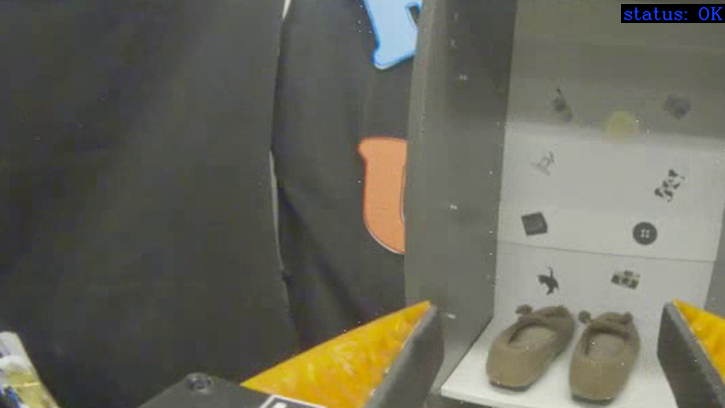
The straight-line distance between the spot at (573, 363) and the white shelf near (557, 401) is 6.5 centimeters.
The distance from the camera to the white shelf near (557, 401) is 46.4 centimeters.
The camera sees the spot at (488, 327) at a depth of 67.0 centimeters.
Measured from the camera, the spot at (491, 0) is 50.1 centimeters away.
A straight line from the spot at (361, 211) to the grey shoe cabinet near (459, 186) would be 55.9 centimeters long.
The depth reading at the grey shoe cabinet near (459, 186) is 50.9 centimeters.
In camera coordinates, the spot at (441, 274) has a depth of 50.1 centimeters.
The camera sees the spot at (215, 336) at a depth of 106.2 centimeters.
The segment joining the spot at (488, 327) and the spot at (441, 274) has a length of 24.0 centimeters.
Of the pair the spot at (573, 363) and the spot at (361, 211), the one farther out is the spot at (361, 211).
